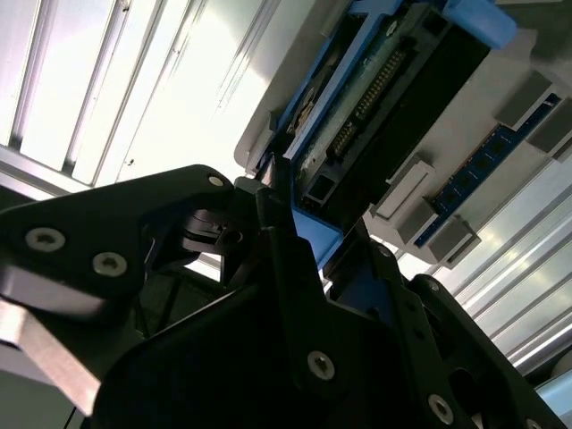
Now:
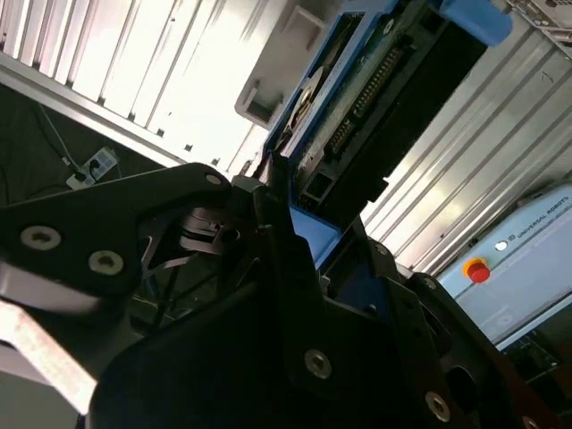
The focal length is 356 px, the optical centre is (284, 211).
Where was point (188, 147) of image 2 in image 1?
hidden
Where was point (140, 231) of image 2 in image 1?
on the gripper
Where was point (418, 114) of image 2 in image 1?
moved
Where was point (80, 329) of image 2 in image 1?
on the gripper
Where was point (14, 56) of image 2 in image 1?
out of view
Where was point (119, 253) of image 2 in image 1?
on the gripper
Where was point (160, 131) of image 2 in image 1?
hidden
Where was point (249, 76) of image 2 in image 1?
[261, 105]
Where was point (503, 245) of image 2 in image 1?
out of view
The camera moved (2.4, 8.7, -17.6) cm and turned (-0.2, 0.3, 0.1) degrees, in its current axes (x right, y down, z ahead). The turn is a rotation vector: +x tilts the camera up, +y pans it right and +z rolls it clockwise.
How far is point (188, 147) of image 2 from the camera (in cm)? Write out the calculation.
In image 1: hidden, so can't triangulate
Estimated depth ≈ 47.8 cm
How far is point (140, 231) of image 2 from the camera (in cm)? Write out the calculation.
In image 1: it moves with the camera, so can't triangulate
Estimated depth ≈ 8.7 cm
